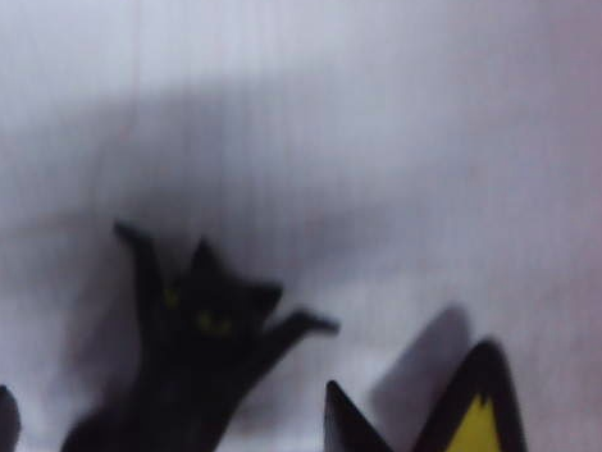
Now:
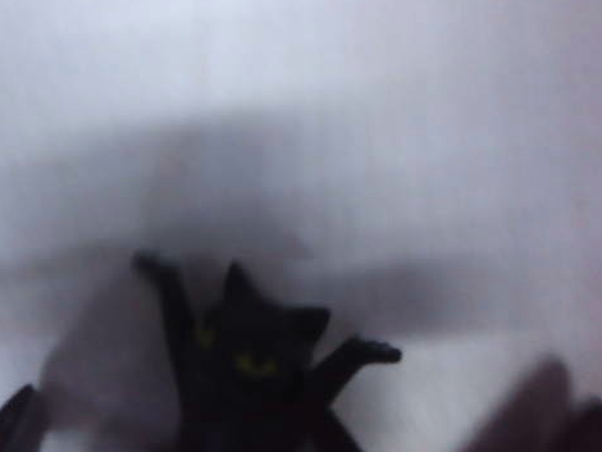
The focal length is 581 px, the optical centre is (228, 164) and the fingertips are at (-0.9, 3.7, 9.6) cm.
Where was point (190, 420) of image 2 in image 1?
[149, 372]
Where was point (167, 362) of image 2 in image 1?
[136, 321]
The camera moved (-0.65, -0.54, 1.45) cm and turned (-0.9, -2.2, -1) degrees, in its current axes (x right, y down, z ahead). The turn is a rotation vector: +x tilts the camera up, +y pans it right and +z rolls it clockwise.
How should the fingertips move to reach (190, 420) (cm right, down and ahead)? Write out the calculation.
Match in image 1: (149, 372)
Lens distortion: small
Without the rotation = (149, 372) rotated by (0.9, 2.2, 1) degrees = (168, 360)
Parallax in y = 360 − 420 = -60 px
Pixels from centre = 360 − 164 = 196 px
Depth = (focal length × move down − pixels from centre × move ahead) ÷ parallax = (581 × (-0.54) − 196 × 1.45) ÷ (-60) = (-313.74 − 284.2) ÷ (-60) = -597.94 ÷ (-60) = 10.0 cm
Right of the camera = (x − centre x) × depth ÷ focal length = (190 − 228) × 10.0 ÷ 581 = -0.7 cm
Down from the camera = (y − centre y) × depth ÷ focal length = (420 − 164) × 10.0 ÷ 581 = 4.4 cm
From the fingertips = (right, down, depth) − fingertips = (-0.7, 4.4, 10.0) − (-0.9, 3.7, 9.6) = (0.2, 0.7, 0.4) cm
Between the fingers? yes
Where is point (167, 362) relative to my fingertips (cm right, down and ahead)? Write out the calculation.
Match in image 1: (136, 321)
Lens distortion: small
Without the rotation = (136, 321) rotated by (0.9, 2.2, 1) degrees = (156, 309)
Parallax in y = 309 − 362 = -53 px
Pixels from centre = 309 − 164 = 145 px
Depth = (focal length × move down − pixels from centre × move ahead) ÷ parallax = (581 × (-0.54) − 145 × 1.45) ÷ (-53) = (-313.74 − 210.25) ÷ (-53) = -523.99 ÷ (-53) = 9.9 cm
Right of the camera = (x − centre x) × depth ÷ focal length = (167 − 228) × 9.9 ÷ 581 = -1.0 cm
Down from the camera = (y − centre y) × depth ÷ focal length = (362 − 164) × 9.9 ÷ 581 = 3.4 cm
From the fingertips = (right, down, depth) − fingertips = (-1.0, 3.4, 9.9) − (-0.9, 3.7, 9.6) = (-0.1, -0.3, 0.3) cm
Between the fingers? yes
